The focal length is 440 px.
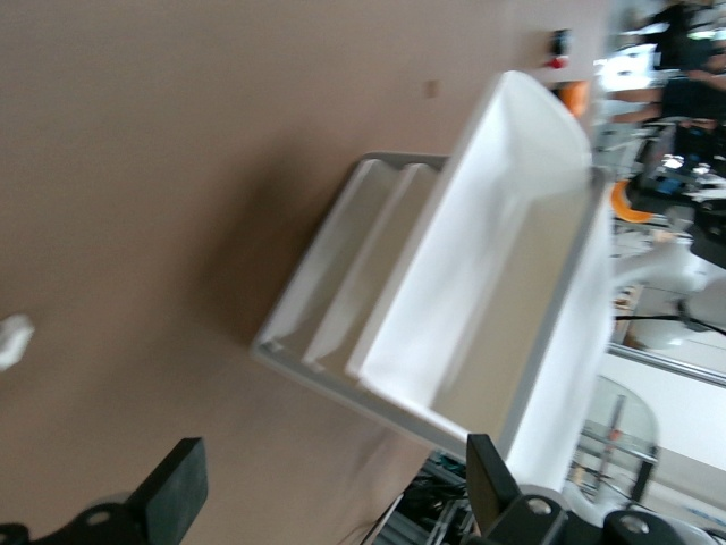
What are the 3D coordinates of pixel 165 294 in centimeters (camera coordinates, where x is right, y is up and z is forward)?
(-17.7, -1.5, 38.6)

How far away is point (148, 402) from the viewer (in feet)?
1.296

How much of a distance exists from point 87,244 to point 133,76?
131 mm

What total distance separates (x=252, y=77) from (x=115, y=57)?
4.79 inches

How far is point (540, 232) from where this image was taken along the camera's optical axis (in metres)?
0.448

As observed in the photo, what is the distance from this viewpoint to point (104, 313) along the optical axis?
34.8cm

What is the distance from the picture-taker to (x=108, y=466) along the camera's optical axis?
0.377 metres

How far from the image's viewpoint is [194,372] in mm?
428

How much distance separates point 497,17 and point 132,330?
2.514 feet

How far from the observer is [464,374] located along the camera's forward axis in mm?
404

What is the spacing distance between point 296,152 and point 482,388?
0.993ft

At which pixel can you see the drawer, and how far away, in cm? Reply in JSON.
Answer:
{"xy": [499, 284], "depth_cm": 43.3}

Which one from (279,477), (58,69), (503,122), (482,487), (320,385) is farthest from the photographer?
(279,477)

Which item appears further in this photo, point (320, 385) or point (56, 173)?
point (320, 385)

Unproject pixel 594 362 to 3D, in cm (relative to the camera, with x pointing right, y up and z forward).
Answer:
(27.7, -10.3, 52.9)

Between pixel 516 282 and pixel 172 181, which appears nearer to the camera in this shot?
pixel 172 181

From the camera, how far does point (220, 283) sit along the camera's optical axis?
0.430 meters

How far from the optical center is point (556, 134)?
39.6 centimetres
